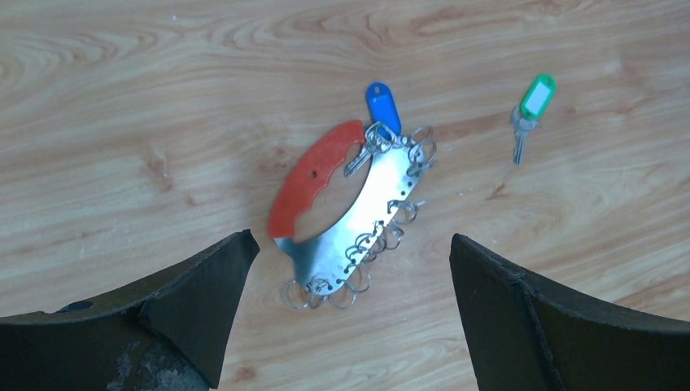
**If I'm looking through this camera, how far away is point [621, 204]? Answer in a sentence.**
In this image, the depth of point [621, 204] is roughly 34.4 cm.

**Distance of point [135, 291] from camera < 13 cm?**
Yes

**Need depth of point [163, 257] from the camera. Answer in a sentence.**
The distance from the camera to point [163, 257] comes out to 26.3 cm.

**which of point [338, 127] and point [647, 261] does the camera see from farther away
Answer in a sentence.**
Of the pair point [338, 127] and point [647, 261], the one farther out is point [647, 261].

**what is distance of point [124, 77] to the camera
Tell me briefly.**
Point [124, 77] lies at roughly 25.7 cm from the camera.

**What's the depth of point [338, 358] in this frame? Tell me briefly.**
Along the camera's viewing axis, point [338, 358] is 28.9 cm out.

